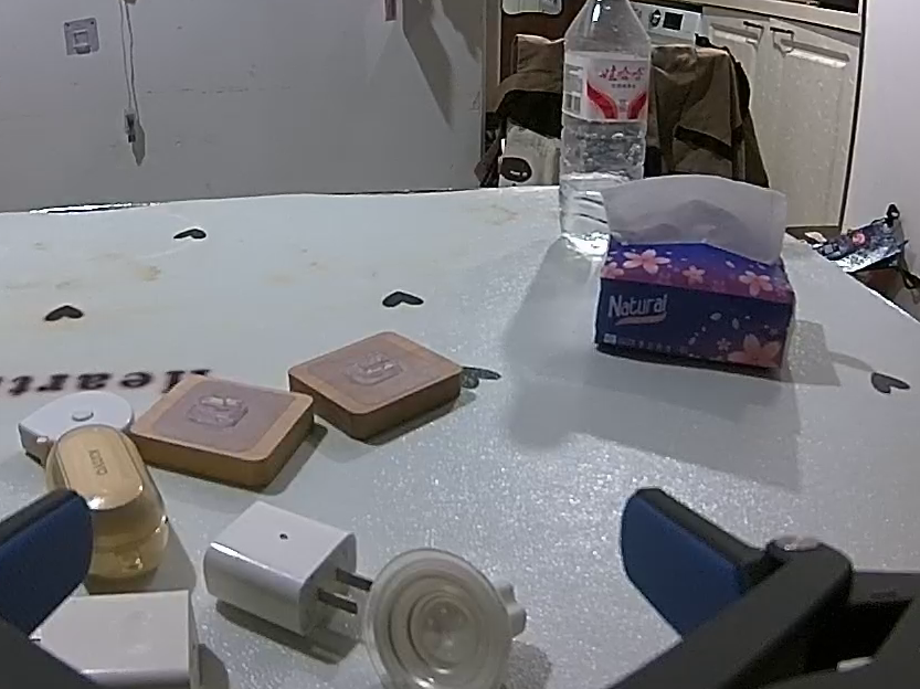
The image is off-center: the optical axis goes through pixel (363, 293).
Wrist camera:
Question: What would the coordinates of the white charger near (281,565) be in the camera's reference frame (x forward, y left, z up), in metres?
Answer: (0.281, 0.029, -0.097)

